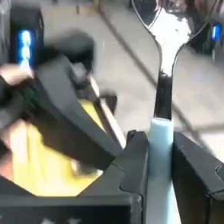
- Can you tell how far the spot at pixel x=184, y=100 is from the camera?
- 2.368 meters.
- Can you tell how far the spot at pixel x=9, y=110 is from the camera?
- 0.151 meters.
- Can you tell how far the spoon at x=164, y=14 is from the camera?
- 0.100 meters.
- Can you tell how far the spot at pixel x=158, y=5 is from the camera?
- 0.100 meters.
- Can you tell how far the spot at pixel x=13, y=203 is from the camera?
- 0.037 meters.
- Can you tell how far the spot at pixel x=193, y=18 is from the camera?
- 0.098 meters.
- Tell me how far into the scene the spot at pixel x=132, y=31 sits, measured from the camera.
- 3.607 meters.
